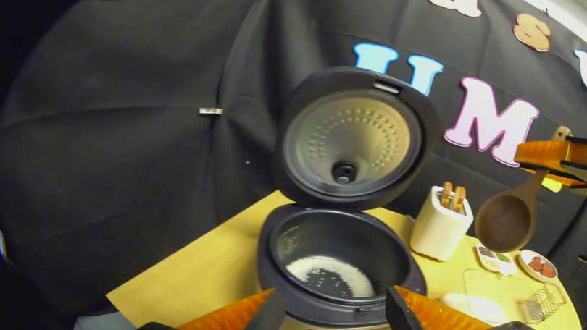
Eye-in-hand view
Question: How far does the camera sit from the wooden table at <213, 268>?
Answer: ~15.6 in

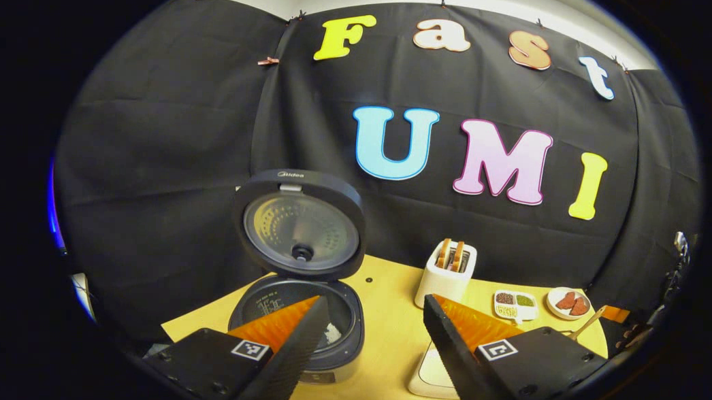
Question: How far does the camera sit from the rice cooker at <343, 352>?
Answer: ~10.0 in

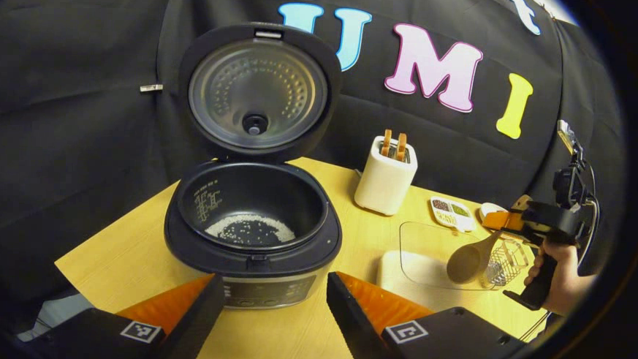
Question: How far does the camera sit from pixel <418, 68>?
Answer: ~27.4 in

